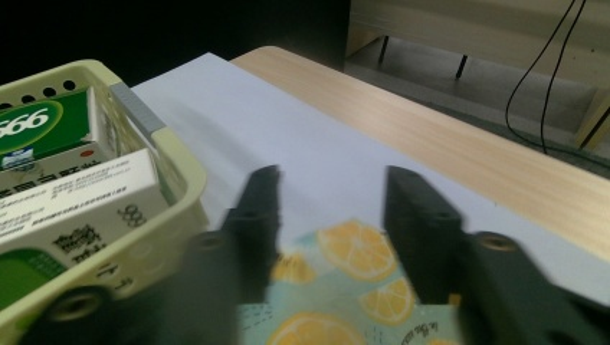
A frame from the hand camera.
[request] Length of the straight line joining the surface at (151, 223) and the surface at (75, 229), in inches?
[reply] 1.2
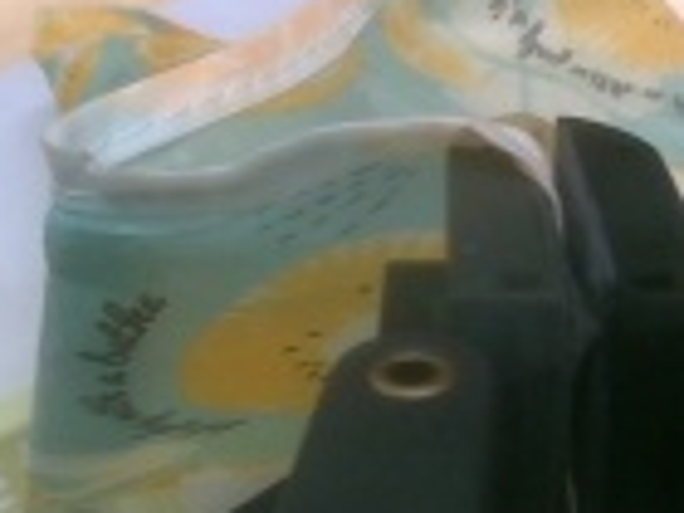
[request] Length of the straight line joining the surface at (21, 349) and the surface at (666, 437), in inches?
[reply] 13.1
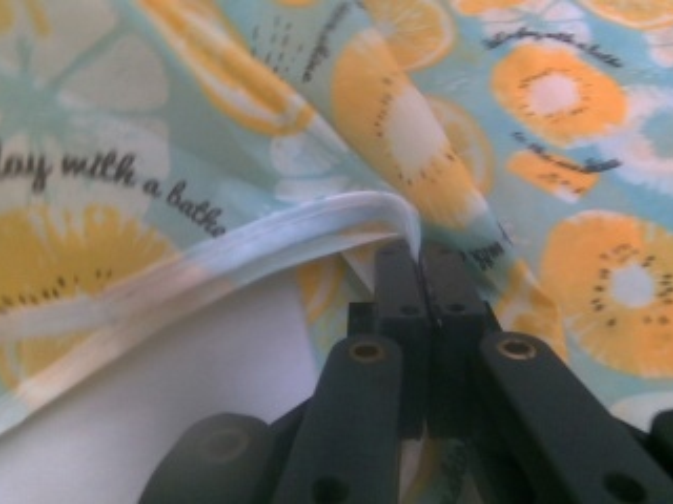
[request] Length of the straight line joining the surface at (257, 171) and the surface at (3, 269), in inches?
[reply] 2.4
